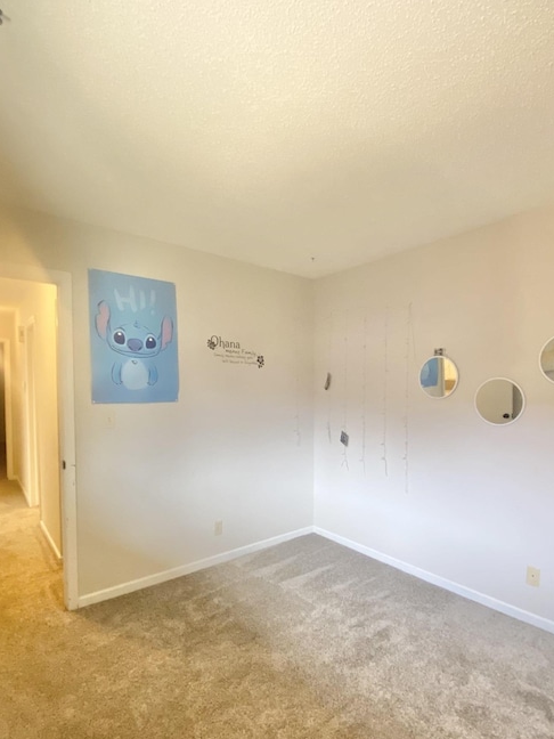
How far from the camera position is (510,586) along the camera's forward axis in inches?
92.6

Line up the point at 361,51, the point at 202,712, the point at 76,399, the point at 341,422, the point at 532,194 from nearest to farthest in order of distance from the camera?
the point at 361,51 < the point at 202,712 < the point at 532,194 < the point at 76,399 < the point at 341,422

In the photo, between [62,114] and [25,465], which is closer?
[62,114]

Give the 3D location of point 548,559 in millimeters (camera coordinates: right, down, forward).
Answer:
(1638, 1145, 2192)

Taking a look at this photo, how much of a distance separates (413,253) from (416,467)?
1.63 metres

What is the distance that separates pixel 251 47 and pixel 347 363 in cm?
254

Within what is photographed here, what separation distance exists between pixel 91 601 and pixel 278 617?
4.18ft

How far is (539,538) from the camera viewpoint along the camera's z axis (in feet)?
7.35

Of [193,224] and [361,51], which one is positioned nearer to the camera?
[361,51]

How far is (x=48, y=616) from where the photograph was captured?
8.10ft

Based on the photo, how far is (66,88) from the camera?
62.0 inches

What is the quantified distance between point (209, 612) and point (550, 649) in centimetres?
202

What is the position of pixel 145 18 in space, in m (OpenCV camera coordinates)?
(-0.37, -0.99, 1.29)

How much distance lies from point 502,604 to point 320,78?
299 cm

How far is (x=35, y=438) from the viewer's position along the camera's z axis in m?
4.62

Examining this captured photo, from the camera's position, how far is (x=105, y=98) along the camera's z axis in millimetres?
1618

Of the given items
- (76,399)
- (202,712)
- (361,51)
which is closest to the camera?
(361,51)

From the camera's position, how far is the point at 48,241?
268 centimetres

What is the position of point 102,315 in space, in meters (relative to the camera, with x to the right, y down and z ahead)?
(-1.15, -0.34, 2.81)

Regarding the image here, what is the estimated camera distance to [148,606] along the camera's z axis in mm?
2576

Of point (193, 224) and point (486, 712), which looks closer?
point (486, 712)

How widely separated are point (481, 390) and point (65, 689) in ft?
9.41

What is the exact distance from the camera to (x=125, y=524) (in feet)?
9.25
